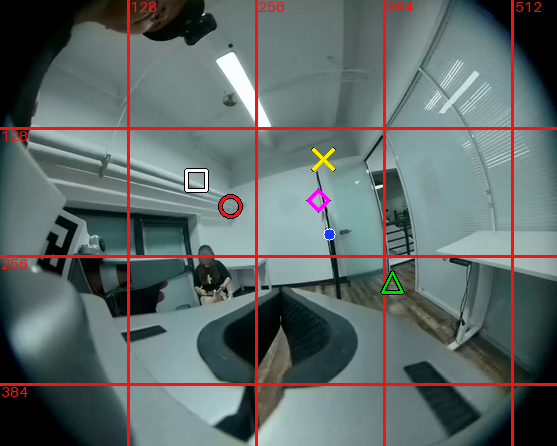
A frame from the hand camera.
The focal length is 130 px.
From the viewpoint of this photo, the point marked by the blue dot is 1.14 m away.
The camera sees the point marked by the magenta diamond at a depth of 2.57 m.
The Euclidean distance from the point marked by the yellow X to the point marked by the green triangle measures 2.74 m.
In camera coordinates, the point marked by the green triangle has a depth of 1.73 m.
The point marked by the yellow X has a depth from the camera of 2.62 m.
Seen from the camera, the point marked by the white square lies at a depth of 2.16 m.
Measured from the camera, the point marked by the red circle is 3.01 m away.
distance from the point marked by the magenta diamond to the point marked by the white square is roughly 2.41 m
